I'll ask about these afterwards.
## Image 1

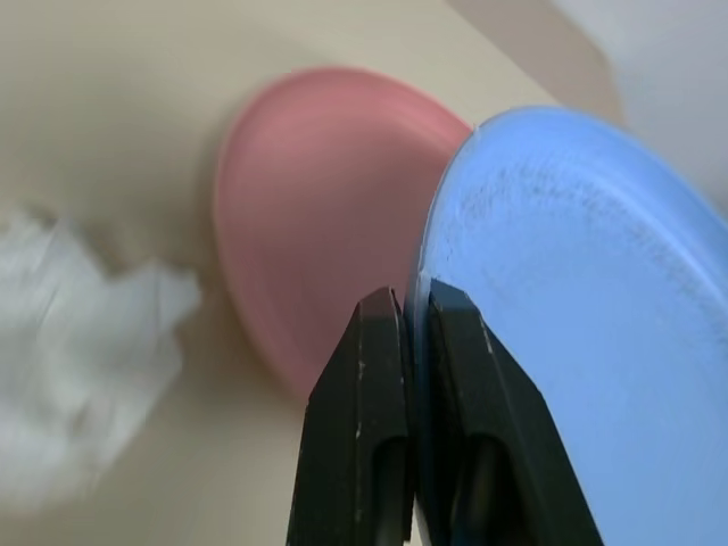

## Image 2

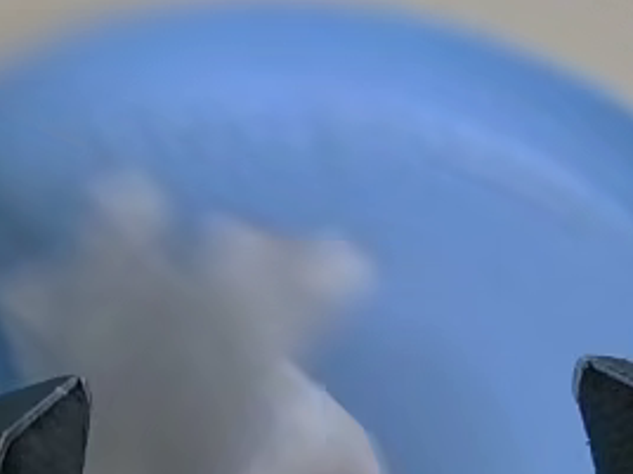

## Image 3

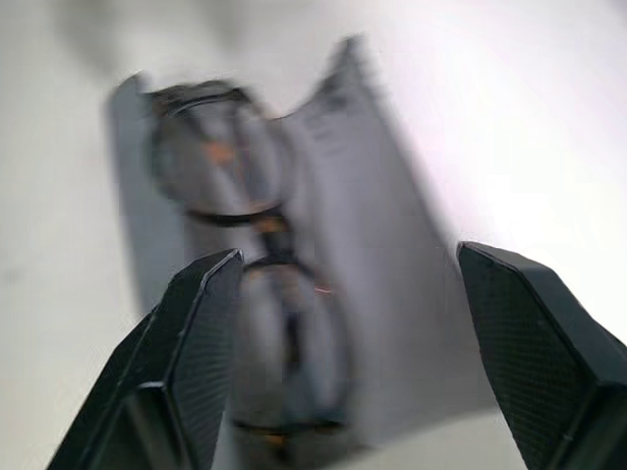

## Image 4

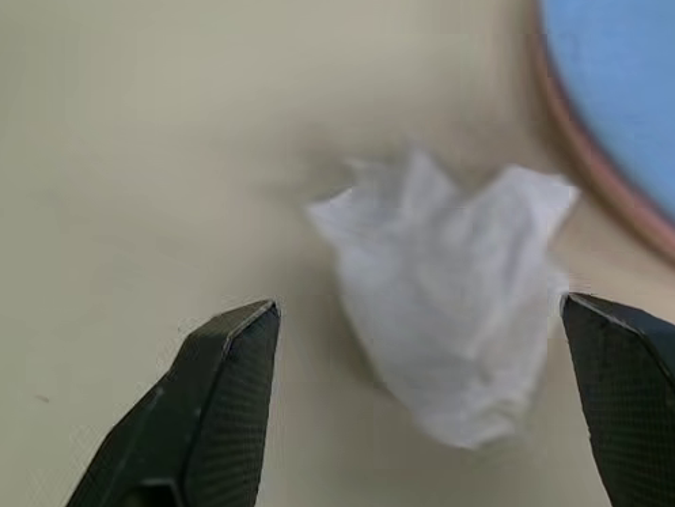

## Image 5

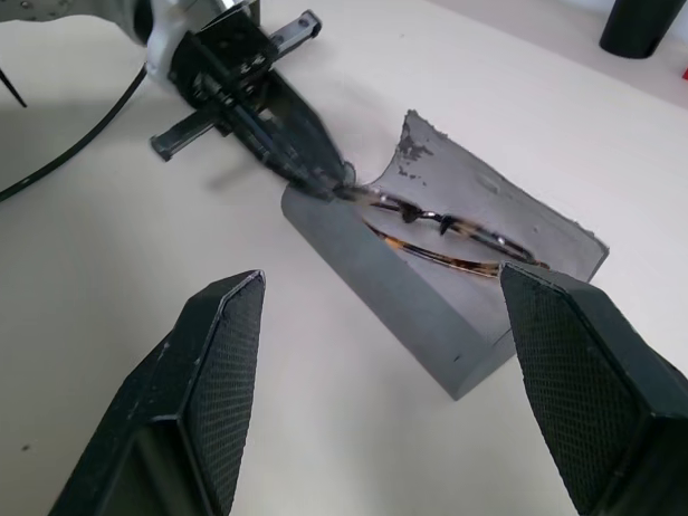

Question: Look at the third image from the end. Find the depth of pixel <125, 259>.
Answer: It's roughly 5.8 inches from the lens.

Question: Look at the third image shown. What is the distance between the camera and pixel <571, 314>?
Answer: It's 2.6 inches away.

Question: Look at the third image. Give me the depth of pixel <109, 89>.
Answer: That's 7.2 inches.

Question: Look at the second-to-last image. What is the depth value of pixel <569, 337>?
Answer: Somewhere near 3.8 inches.

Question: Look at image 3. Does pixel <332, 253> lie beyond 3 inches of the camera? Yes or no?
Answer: Yes.

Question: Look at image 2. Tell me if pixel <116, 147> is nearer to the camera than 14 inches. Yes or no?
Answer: Yes.

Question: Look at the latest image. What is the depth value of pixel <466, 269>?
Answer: About 9.7 inches from the camera.

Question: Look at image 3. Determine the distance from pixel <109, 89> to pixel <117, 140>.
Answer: Around 1.3 inches.

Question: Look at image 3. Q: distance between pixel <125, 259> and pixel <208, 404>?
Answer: 3.7 inches or so.

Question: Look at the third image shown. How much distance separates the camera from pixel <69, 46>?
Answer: 7.4 inches, roughly.

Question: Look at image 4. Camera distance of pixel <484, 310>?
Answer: The depth is 4.9 inches.

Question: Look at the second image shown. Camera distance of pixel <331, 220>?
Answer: Estimated at 7.9 inches.

